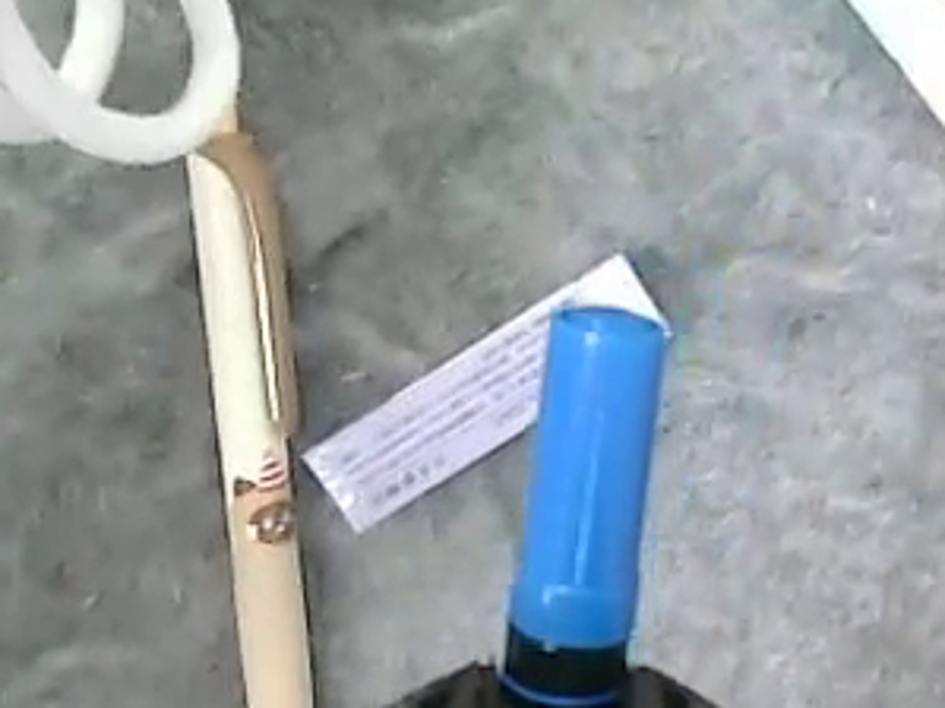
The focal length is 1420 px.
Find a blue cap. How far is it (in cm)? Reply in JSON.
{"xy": [586, 482], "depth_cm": 12.7}
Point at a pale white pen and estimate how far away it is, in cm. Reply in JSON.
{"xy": [927, 11], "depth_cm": 22.5}
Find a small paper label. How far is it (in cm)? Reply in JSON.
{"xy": [444, 418], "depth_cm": 24.2}
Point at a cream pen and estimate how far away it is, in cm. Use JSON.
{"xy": [270, 595], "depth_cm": 24.4}
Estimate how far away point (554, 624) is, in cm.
12.8
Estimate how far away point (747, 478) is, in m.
0.25
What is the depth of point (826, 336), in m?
0.24
